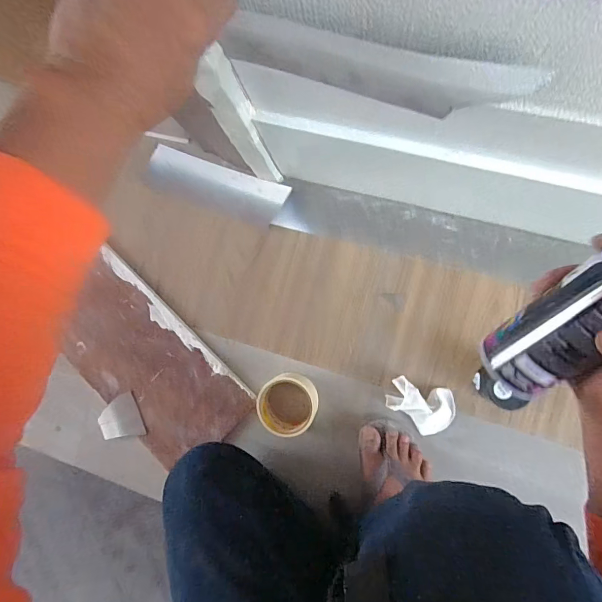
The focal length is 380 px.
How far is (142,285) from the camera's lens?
663mm

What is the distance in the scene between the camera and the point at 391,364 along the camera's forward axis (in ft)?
1.98

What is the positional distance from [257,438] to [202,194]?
0.43 meters

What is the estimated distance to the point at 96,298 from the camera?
65.7 centimetres

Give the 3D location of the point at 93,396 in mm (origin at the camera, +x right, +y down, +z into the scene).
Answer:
(-366, 169, 662)

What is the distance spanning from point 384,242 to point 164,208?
39.1 cm

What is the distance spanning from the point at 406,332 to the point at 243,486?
333 millimetres

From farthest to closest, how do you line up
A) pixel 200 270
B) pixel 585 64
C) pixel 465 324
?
pixel 200 270 > pixel 465 324 > pixel 585 64

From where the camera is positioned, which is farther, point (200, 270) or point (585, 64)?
point (200, 270)

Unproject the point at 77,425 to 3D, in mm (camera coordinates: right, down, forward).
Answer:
(-404, 226, 681)

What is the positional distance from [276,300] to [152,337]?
0.741 feet

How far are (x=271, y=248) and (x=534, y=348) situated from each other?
430mm

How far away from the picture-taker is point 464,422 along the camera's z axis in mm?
586

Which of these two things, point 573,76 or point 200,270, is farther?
point 200,270

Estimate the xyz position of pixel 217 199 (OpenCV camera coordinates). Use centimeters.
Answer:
(-14.5, -17.6, 65.3)

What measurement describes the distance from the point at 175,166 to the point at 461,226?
491 millimetres

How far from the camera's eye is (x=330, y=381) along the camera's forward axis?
616 millimetres

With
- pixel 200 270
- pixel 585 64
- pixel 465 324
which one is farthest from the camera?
pixel 200 270

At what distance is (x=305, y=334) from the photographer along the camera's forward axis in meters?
0.63

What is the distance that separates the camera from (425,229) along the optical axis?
23.52 inches

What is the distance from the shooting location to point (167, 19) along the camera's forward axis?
0.21 metres

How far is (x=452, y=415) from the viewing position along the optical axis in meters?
0.58
